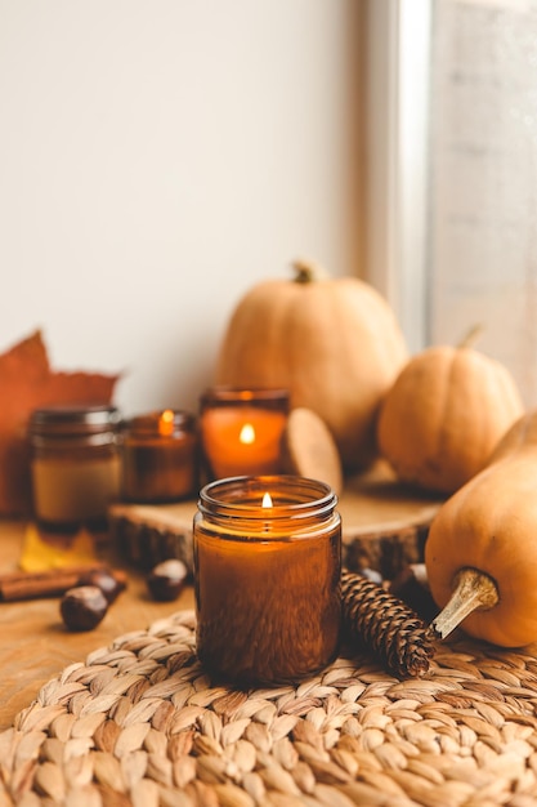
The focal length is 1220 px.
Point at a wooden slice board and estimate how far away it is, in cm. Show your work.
Location: (359, 508)
Opposite edges: (112, 534), (432, 518)
Size in the image = √((432 - 112)² + (534 - 518)²) = 320 px
Actual size ≈ 20.5 cm
Distance from the camera = focal length · actual size / size in the image = 1220 · 20.5 / 320 = 78.2 cm
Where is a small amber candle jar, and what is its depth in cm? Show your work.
Location: (268, 579)
Opposite edges: (265, 682), (268, 476)
Size in the image = √((268 - 265)² + (682 - 476)²) = 206 px
Actual size ≈ 10.0 cm
Distance from the camera = focal length · actual size / size in the image = 1220 · 10.0 / 206 = 59.2 cm
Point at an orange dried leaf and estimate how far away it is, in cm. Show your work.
Location: (54, 553)
Opposite edges: (22, 552), (94, 551)
Size in the image = √((94 - 22)² + (552 - 551)²) = 72 px
Actual size ≈ 4.8 cm
Distance from the camera = focal length · actual size / size in the image = 1220 · 4.8 / 72 = 81.3 cm
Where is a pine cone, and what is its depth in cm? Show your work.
Location: (385, 625)
Opposite edges: (341, 573), (426, 670)
Size in the image = √((426 - 341)² + (670 - 573)²) = 129 px
Actual size ≈ 6.5 cm
Distance from the camera = focal length · actual size / size in the image = 1220 · 6.5 / 129 = 61.5 cm
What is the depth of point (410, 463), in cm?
83.3
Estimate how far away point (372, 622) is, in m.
0.612
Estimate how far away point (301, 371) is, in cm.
89.0
